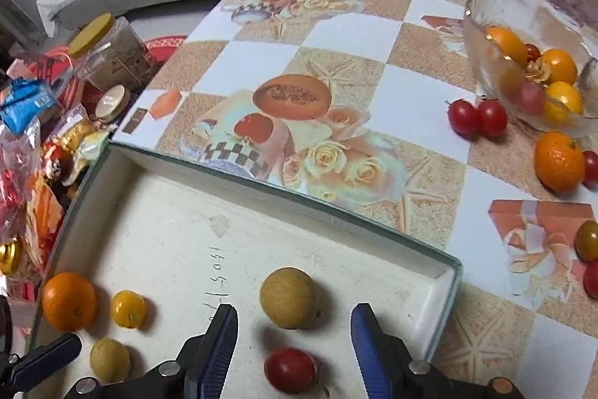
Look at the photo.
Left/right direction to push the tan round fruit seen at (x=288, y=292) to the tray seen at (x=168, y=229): left.
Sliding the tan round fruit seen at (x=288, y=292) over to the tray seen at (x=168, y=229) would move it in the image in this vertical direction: up.
